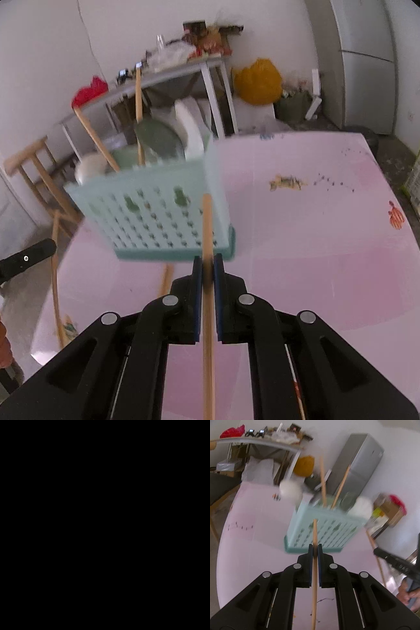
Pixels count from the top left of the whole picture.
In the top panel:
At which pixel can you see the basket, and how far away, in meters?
(150,219), 0.210 meters

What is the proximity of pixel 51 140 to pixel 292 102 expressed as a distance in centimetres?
227.3

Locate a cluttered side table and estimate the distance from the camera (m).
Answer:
(176,74), 0.759 m

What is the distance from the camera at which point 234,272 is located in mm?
228

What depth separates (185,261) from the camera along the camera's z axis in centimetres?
25.4

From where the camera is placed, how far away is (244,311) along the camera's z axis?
2.88 inches

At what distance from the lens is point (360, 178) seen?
0.283 metres

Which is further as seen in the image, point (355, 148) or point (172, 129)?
point (355, 148)

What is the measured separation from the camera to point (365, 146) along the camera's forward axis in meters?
0.359

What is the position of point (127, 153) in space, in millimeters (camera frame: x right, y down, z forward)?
(-100, -70, 222)

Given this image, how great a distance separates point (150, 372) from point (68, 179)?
205.2cm

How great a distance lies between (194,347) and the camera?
169 millimetres

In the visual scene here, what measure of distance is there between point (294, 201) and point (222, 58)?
1.163 meters

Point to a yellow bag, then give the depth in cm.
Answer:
[257,80], 132.0 cm

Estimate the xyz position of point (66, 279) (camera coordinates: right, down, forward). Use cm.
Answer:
(-25.6, 12.3, 27.2)

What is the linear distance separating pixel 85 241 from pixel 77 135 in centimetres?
195.3

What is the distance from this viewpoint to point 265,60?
1337 mm

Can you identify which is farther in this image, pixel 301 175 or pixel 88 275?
pixel 301 175

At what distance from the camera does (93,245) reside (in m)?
0.321

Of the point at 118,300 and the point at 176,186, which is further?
the point at 118,300
